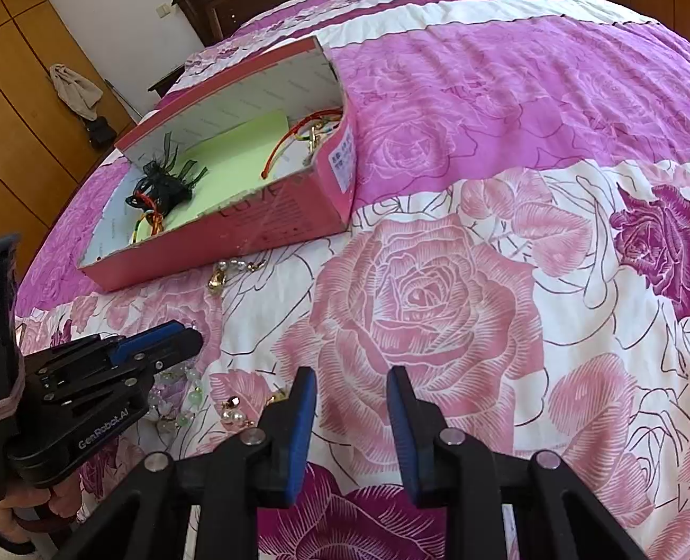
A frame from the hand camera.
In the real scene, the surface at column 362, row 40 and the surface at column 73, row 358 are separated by 566 mm, point to point.
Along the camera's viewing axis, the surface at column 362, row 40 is 433 mm out.
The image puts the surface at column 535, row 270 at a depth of 135 mm.
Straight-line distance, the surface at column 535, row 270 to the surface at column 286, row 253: 146 mm.
